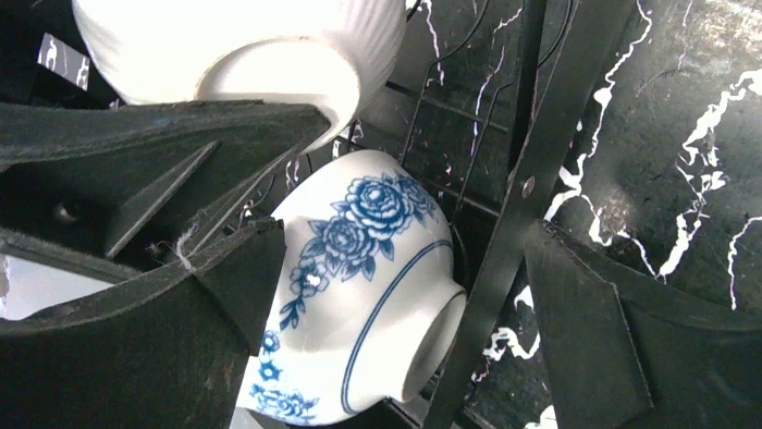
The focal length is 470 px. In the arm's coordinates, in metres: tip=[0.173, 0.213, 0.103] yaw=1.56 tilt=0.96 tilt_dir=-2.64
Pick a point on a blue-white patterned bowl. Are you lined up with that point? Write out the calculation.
Blue-white patterned bowl: pixel (369, 297)
Spot straight below the gripper: (417, 223)
Error right in the image ≈ -0.005 m
Error up in the image ≈ -0.021 m
Image right, in the arm's axes = (cos(yaw), sin(yaw)) = (cos(1.56), sin(1.56)) = (0.011, 1.000)
Image up, in the arm's axes = (-sin(yaw), cos(yaw)) = (-1.000, 0.011)
Move = error right × image right + error up × image up = -0.005 × (0.011, 1.000) + (-0.021) × (-1.000, 0.011) = (0.021, -0.005) m
Goal = tip + move = (0.173, 0.213) + (0.021, -0.005) = (0.194, 0.208) m
Distance to move = √(0.021² + (-0.005)²) = 0.022 m
Lined up (within 0.02 m)? 0.022 ≥ 0.02, so no
